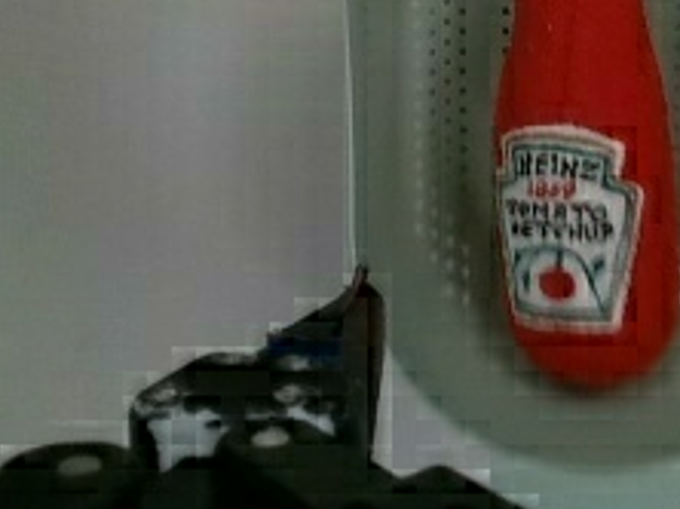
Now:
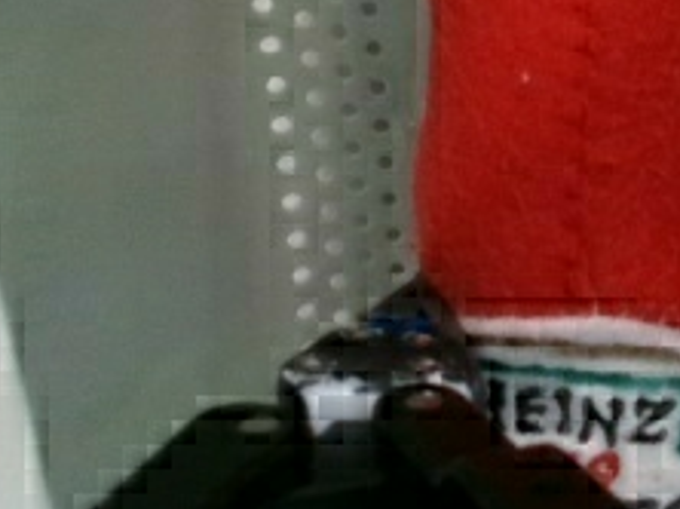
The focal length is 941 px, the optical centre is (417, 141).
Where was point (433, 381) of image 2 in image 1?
on the gripper
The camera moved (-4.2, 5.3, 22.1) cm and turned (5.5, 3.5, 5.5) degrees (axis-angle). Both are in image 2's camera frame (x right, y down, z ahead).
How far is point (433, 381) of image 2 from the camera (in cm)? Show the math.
Match in image 1: it moves with the camera, so can't triangulate
Estimated depth ~ 11.5 cm
